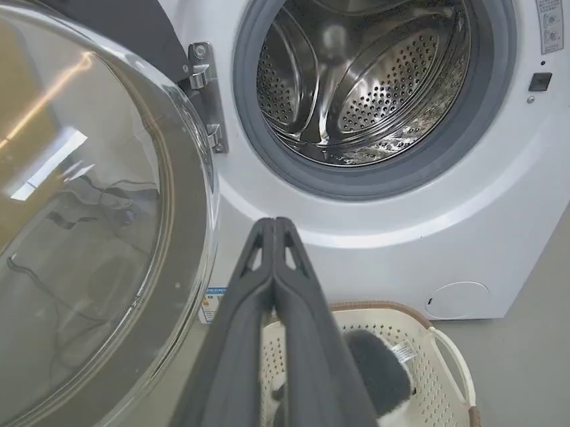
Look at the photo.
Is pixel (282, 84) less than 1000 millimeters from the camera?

yes

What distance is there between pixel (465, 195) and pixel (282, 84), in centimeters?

47.1 centimeters

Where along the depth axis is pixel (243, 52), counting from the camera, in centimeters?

38.0 centimeters

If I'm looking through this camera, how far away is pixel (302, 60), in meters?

0.725 meters

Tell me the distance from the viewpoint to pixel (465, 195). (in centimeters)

48.6 centimeters

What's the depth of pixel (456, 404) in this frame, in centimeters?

42.7 centimeters

